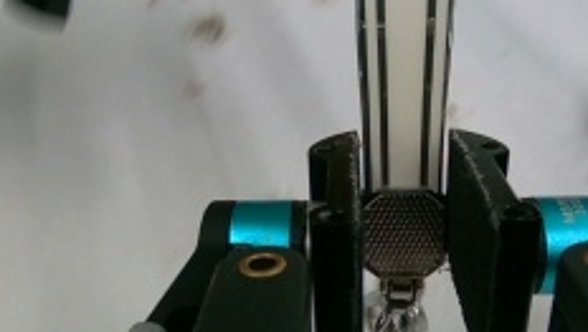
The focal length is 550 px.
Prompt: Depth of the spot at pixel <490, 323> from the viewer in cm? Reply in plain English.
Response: The scene depth at the spot at pixel <490, 323> is 7.9cm.

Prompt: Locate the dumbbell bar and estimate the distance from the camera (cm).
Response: I can't spot any dumbbell bar.

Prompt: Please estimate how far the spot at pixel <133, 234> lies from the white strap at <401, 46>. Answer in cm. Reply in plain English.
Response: The distance from the spot at pixel <133, 234> to the white strap at <401, 46> is 18.3cm.

